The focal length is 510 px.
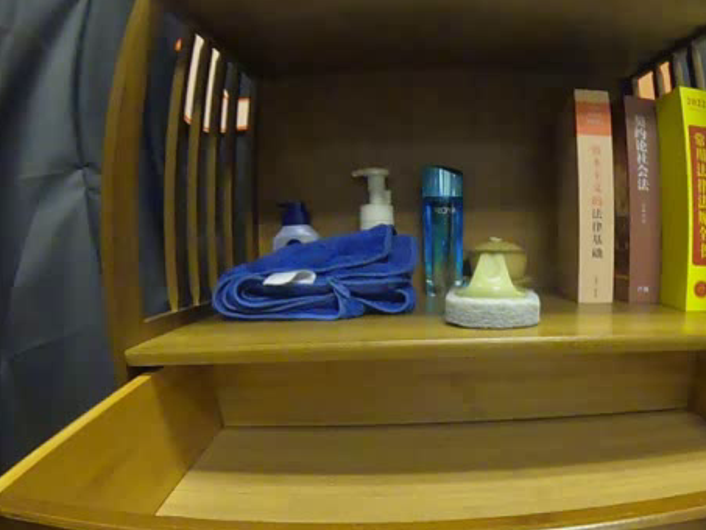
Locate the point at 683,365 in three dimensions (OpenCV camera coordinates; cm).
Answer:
(33.4, 10.5, 43.2)

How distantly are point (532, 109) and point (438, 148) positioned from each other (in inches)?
6.02

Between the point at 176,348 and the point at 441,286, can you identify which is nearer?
the point at 176,348

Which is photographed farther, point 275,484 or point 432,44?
point 432,44

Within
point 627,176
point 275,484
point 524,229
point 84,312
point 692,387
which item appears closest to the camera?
point 275,484

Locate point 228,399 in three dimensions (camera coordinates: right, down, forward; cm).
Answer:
(-12.9, 14.8, 48.7)

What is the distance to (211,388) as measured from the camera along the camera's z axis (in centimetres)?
47.9

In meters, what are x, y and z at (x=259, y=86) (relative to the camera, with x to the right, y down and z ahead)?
(-0.147, -0.308, 0.711)

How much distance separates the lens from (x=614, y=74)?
64.2 cm

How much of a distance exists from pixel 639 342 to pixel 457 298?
0.15 metres

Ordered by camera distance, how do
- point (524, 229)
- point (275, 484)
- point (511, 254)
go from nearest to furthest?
point (275, 484) < point (511, 254) < point (524, 229)

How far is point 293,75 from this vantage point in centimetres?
71.3

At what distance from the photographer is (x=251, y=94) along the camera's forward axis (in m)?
0.70

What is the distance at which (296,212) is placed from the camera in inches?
26.91

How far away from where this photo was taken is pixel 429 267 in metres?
0.66

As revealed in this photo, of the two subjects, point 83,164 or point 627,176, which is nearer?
point 627,176

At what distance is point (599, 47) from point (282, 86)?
1.434 feet

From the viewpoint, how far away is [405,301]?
480 millimetres

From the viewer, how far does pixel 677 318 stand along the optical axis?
1.298 feet

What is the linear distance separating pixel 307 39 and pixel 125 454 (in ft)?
1.80

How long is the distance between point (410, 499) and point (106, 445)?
22.2cm

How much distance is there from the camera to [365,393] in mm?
472

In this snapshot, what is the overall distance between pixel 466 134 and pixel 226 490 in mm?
588
